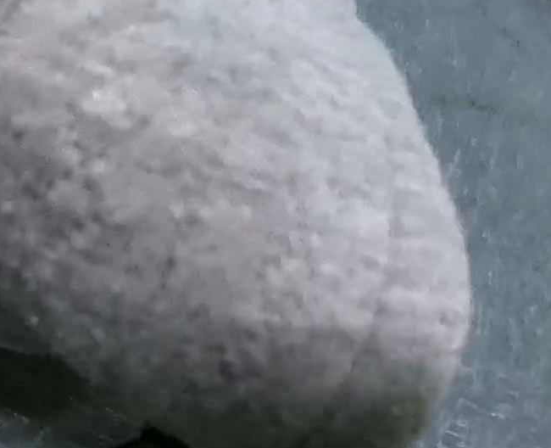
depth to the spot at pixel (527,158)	45.4 cm
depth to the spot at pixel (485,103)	45.7 cm
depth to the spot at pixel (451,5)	54.8 cm
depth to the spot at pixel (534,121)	51.2 cm
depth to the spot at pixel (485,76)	49.1 cm
